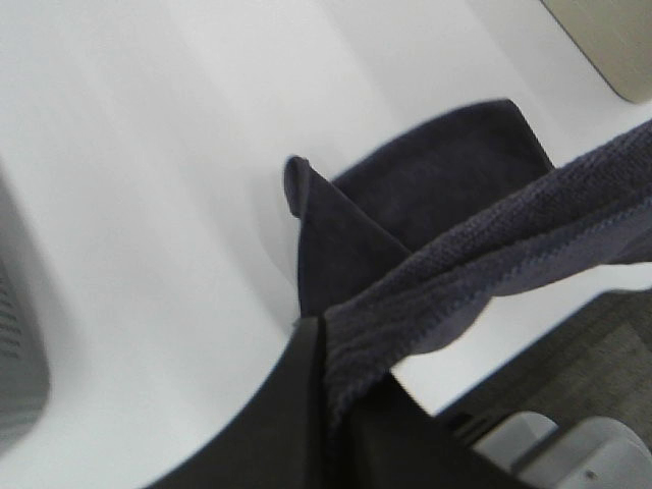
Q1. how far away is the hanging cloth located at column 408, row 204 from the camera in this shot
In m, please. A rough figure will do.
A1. That's 0.47 meters.

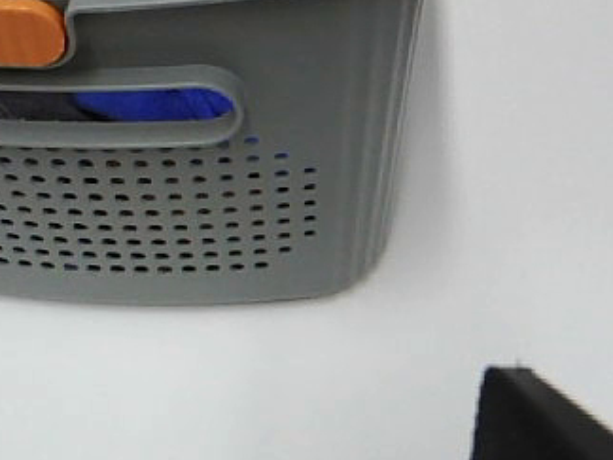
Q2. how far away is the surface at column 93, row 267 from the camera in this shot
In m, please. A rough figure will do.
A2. That's 0.39 meters.

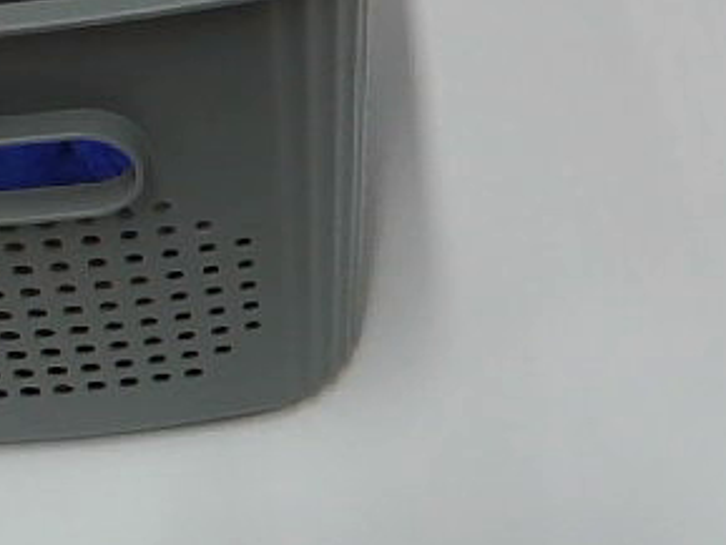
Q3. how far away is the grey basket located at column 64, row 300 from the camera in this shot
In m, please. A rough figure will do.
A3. That's 0.36 meters.

